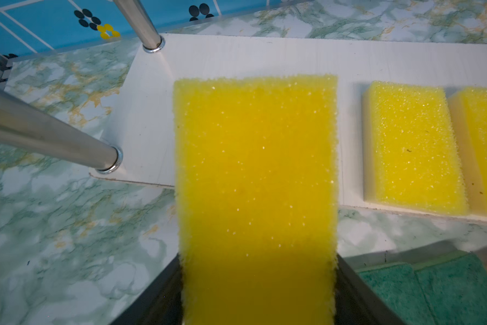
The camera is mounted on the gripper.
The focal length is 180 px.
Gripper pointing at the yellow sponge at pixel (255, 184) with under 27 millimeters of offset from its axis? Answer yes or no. no
